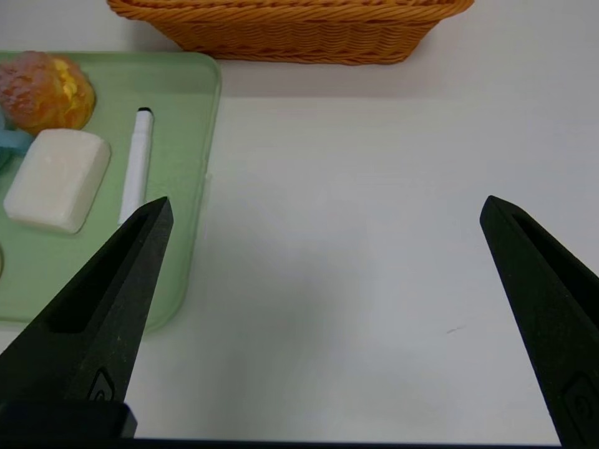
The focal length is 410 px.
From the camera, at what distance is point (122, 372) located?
83mm

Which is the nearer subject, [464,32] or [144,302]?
[144,302]

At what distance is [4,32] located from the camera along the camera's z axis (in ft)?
1.415

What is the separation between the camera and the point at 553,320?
3.30 inches

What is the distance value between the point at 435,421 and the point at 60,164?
0.345 meters

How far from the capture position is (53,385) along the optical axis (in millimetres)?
61

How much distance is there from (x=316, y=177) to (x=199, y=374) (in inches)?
7.08

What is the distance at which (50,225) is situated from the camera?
1.025ft

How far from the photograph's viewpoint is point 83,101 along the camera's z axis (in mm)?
361

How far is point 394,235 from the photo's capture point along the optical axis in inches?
12.63

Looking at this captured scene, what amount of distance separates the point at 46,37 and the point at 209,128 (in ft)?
0.755

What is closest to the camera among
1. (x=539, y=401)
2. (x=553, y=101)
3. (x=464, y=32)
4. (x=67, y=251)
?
(x=539, y=401)

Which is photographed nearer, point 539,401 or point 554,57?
point 539,401

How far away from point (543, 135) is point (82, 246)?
0.400m

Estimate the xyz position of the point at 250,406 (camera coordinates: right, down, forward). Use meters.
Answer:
(-0.034, 0.126, 0.278)

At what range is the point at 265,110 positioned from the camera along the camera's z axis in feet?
1.226

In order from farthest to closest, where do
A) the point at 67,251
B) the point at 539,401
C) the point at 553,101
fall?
the point at 553,101 → the point at 67,251 → the point at 539,401

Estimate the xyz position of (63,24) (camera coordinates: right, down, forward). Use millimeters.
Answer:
(-257, -218, 432)

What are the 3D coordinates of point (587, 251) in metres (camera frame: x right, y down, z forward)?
(0.217, 0.021, 0.308)

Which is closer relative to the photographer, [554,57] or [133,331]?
[133,331]

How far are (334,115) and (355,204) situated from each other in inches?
3.58

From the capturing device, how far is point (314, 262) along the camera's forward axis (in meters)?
0.315
